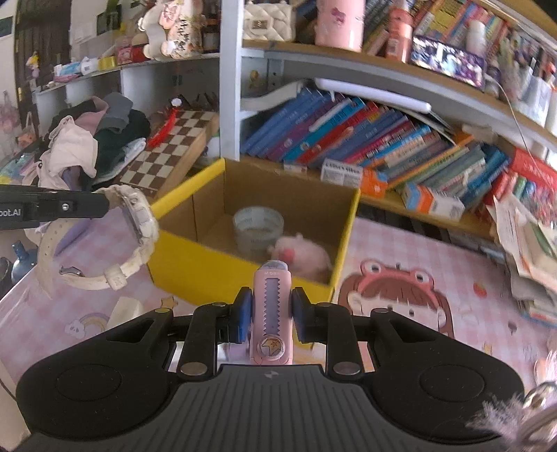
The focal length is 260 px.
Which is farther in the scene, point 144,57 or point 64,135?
point 144,57

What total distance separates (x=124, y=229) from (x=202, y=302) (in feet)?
0.83

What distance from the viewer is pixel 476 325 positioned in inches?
12.00

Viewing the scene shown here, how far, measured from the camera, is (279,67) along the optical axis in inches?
25.94

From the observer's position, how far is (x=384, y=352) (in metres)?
0.06

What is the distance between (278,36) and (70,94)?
903 mm

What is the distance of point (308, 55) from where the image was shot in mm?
486

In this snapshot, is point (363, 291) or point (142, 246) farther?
point (363, 291)

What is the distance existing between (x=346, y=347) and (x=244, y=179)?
0.40 metres

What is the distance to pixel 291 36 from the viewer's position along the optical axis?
1.313 ft

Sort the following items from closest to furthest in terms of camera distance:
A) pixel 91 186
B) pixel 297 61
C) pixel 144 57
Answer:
pixel 91 186, pixel 144 57, pixel 297 61

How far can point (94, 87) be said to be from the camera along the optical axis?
0.81 metres

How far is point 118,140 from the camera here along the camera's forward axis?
1.791 ft

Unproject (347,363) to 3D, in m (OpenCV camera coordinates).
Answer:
(0.019, 0.033, 0.056)

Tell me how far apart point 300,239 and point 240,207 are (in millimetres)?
155

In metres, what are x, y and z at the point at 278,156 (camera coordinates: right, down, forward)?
(0.022, -0.182, 0.618)

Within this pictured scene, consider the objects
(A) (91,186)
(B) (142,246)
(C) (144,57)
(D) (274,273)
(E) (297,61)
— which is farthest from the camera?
(E) (297,61)

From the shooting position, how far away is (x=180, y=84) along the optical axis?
809mm

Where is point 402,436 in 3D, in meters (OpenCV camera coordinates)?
(0.025, 0.038, 0.032)

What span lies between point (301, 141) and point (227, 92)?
206 millimetres

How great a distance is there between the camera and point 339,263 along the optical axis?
9.56 inches

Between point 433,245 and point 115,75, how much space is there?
1.32 metres

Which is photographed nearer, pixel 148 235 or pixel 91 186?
pixel 148 235
